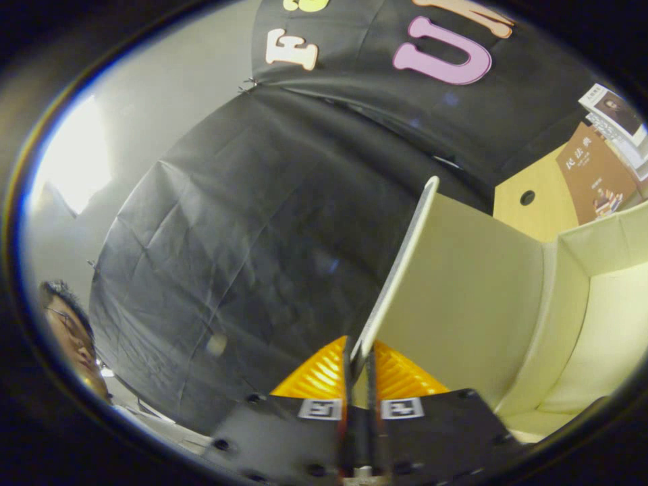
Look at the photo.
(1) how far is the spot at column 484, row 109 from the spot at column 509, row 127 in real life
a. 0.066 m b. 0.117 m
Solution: b. 0.117 m
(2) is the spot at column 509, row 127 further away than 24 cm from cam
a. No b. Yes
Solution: b. Yes
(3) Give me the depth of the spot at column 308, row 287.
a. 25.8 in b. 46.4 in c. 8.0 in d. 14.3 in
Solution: a. 25.8 in
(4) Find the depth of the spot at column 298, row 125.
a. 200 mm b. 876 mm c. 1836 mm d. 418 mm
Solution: b. 876 mm
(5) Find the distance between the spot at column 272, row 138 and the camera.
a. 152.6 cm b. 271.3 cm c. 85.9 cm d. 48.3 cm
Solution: c. 85.9 cm
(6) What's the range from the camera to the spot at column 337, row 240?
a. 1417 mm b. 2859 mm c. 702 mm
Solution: c. 702 mm
